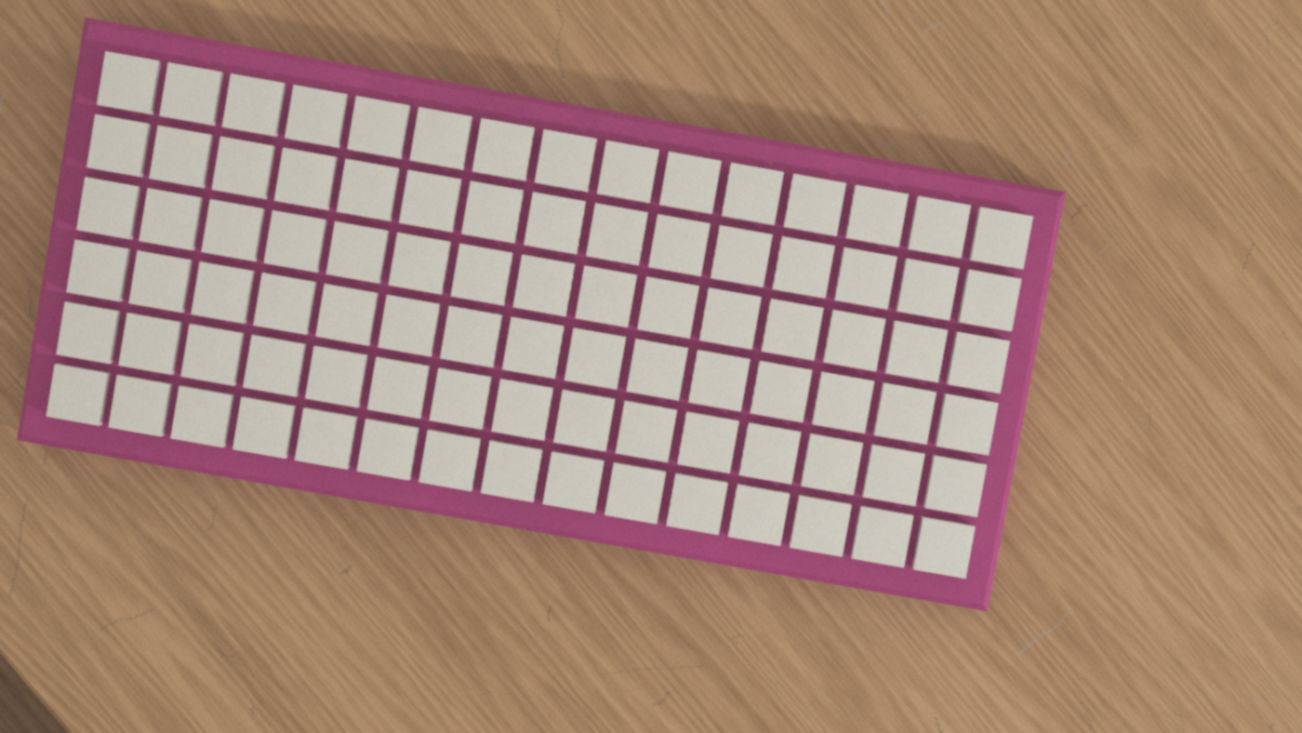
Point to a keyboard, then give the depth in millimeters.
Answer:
(538,314), 493 millimeters

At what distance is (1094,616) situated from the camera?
0.511m

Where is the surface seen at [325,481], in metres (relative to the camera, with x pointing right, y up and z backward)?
(-0.099, -0.035, -0.496)

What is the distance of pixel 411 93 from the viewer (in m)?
0.491

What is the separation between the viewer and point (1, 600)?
0.511 meters

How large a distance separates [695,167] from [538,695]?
0.563ft

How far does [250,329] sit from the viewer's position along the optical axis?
49.4 cm

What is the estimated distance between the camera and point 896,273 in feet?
1.617

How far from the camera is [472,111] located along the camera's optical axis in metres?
0.491

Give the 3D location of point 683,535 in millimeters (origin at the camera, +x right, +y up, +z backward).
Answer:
(10, -51, -496)

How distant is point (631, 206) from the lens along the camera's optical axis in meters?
0.492

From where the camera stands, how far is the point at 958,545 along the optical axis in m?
0.493

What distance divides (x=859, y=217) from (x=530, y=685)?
0.178 m

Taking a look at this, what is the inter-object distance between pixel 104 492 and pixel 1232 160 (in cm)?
36.6

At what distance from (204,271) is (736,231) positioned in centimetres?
16.0
